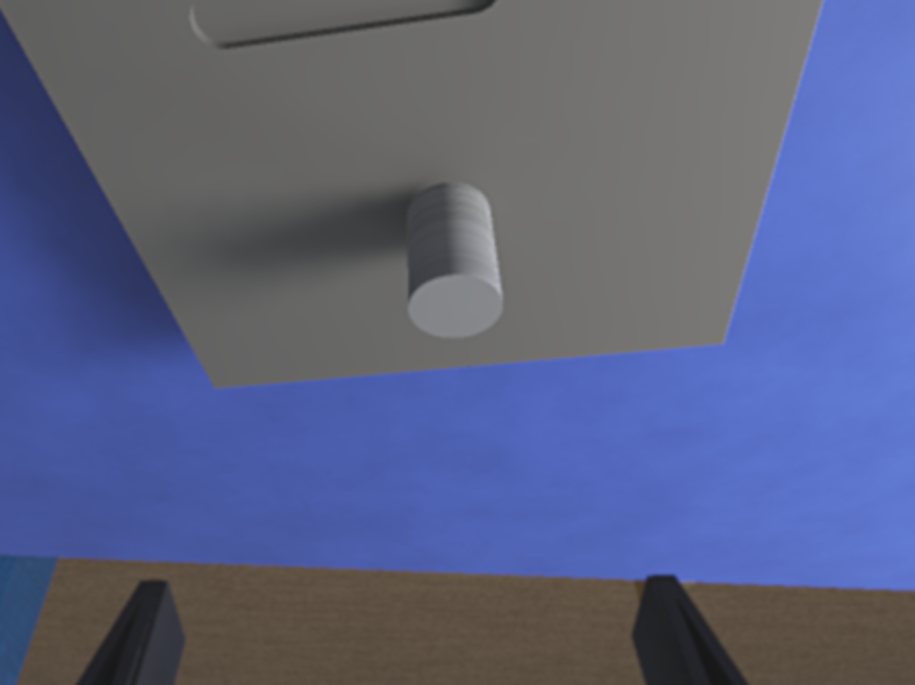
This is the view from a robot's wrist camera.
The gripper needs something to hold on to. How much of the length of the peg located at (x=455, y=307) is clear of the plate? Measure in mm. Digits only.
43
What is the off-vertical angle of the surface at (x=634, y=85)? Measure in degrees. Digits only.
90
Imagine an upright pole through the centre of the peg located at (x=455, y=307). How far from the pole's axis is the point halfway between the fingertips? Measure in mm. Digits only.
48
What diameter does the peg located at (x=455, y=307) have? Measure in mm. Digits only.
28
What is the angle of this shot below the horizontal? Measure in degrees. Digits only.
39
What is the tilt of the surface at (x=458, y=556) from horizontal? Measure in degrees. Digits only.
0
